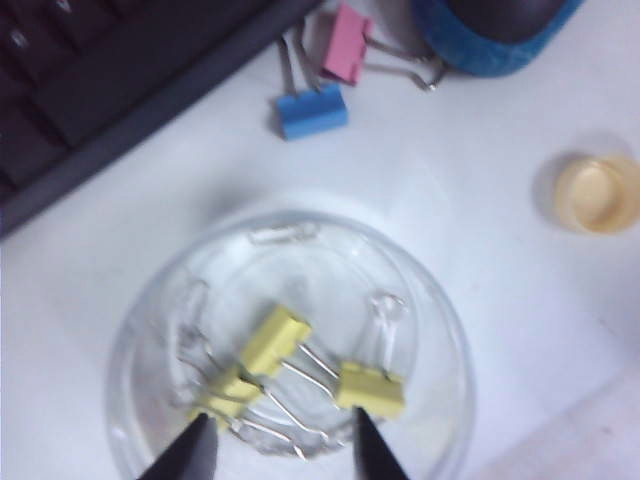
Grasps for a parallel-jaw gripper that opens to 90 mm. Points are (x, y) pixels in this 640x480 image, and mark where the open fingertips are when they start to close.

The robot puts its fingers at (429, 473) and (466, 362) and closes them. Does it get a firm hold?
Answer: No

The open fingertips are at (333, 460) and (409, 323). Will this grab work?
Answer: Yes

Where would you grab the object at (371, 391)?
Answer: [[357, 430], [378, 342]]

